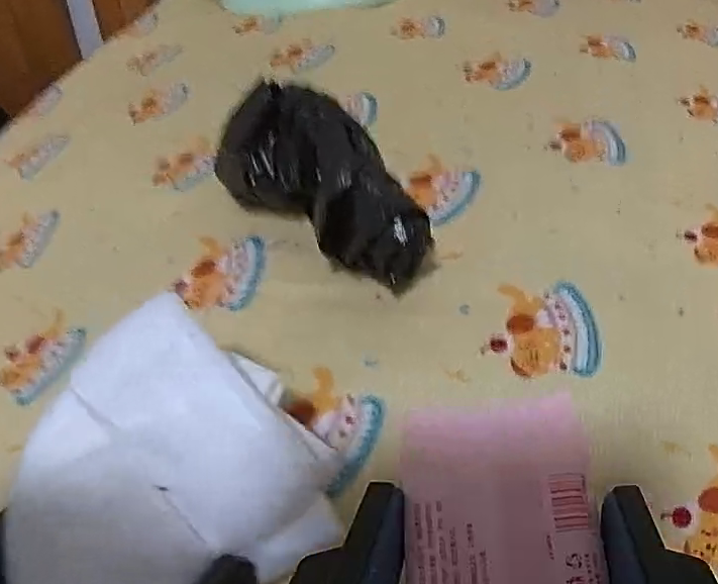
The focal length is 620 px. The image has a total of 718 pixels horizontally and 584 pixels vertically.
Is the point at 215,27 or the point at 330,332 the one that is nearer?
the point at 330,332

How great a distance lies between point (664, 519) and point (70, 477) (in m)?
0.145

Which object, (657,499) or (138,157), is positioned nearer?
(657,499)

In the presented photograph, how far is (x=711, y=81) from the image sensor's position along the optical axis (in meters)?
0.302

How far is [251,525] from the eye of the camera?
0.124 meters

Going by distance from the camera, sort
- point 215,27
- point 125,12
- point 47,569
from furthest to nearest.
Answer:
point 125,12 → point 215,27 → point 47,569

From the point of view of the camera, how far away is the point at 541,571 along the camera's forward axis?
0.100 m

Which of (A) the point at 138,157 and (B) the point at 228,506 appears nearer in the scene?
(B) the point at 228,506

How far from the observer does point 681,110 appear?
0.914 feet

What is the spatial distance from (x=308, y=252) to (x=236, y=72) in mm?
182

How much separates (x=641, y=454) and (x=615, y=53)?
26.9 centimetres

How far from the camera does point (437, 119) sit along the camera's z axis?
287mm

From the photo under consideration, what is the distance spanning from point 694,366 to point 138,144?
28.0 cm

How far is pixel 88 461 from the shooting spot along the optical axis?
124 millimetres

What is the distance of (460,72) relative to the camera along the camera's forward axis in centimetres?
32.1

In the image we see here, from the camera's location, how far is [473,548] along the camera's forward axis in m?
0.107

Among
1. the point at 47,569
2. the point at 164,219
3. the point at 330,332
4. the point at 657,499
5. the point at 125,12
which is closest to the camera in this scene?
the point at 47,569

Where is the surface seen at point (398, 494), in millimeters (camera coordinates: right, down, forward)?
(7, 39, 116)

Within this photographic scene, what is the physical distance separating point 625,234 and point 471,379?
89mm

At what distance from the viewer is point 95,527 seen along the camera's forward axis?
0.117 meters

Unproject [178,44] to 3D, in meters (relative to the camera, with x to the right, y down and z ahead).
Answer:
(-0.136, -0.174, 0.410)

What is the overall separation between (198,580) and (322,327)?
0.101 meters

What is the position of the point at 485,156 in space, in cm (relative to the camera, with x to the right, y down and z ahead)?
(5.3, -5.9, 26.2)
